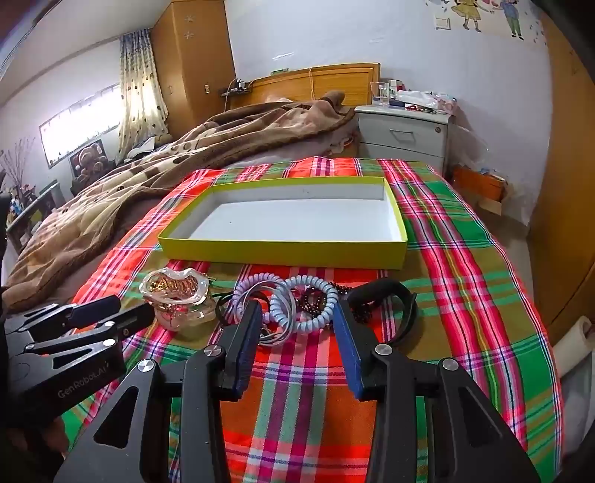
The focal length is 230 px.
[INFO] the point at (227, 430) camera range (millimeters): 111
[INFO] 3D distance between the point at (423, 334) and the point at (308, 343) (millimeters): 91
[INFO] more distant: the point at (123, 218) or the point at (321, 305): point at (123, 218)
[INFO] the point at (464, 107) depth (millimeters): 794
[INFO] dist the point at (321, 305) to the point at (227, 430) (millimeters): 122
